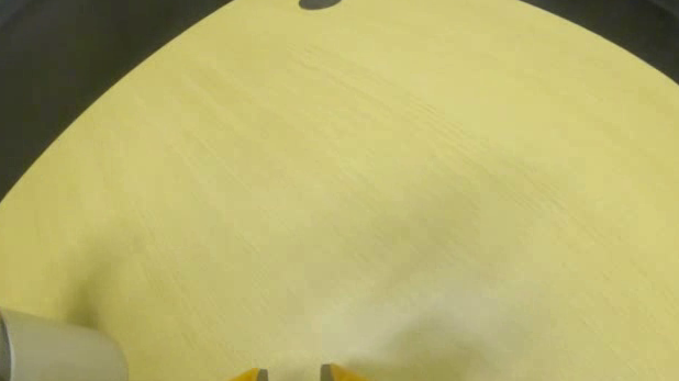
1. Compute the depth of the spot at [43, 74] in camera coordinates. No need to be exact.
About 38 cm from the camera.
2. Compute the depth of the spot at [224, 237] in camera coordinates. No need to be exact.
About 23 cm from the camera.
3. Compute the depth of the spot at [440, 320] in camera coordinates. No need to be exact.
About 17 cm from the camera.
